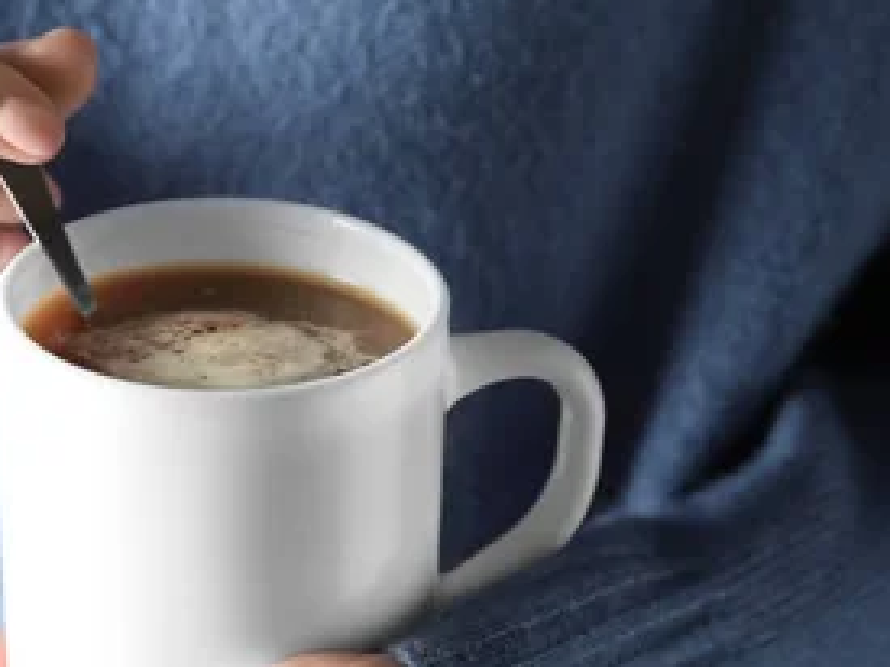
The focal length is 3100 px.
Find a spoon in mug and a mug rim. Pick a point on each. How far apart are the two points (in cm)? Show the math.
Spoon in mug: at (46, 228), depth ~ 58.2 cm
Mug rim: at (231, 396), depth ~ 55.3 cm
Gap in the image plane ~ 4.7 cm
Depth gap = 58.2 - 55.3 = 2.9 cm
Straight-line distance = sqrt(gap in the image plane**2 + depth gap**2) = sqrt(4.7**2 + 2.9**2) = 5.5 cm
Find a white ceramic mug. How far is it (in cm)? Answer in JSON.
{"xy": [244, 493], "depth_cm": 56.4}
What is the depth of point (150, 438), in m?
0.558
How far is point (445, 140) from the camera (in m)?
0.668
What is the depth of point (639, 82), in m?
0.680
